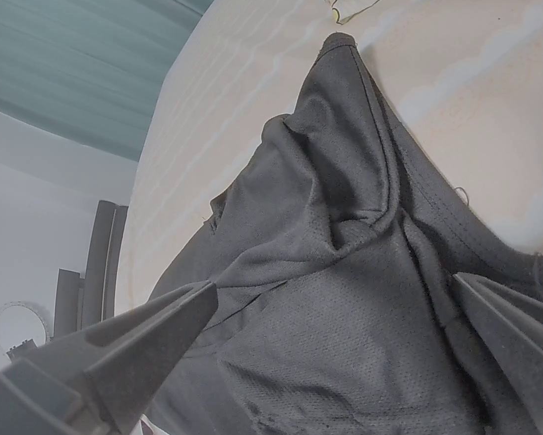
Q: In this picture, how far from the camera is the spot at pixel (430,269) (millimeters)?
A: 91
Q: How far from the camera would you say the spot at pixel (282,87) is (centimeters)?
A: 22.3
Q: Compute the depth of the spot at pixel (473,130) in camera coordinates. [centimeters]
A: 8.7
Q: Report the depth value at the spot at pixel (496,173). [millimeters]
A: 79
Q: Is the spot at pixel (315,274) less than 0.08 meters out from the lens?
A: no
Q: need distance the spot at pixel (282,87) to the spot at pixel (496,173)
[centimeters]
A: 19.8
